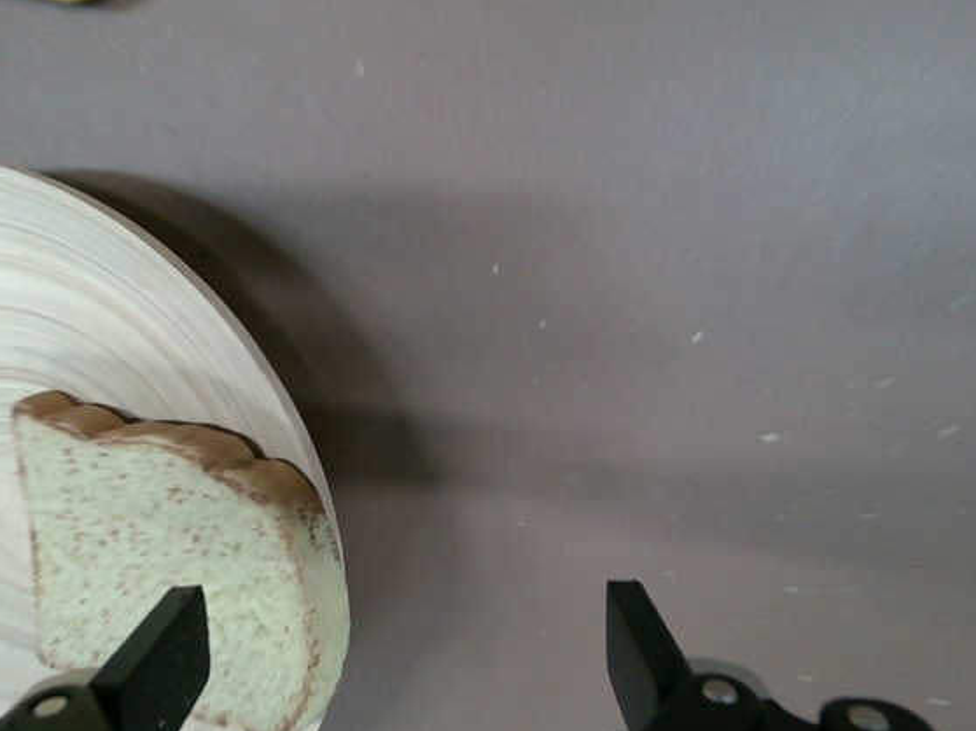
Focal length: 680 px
Prompt: If I poke the plate at (25,289) on its right side, will it slide toward the centre of the photo?
Response: No.

Prompt: If the bread at (142,508) is the target, is a leftward correction in the camera view the wrong move?
Response: No.

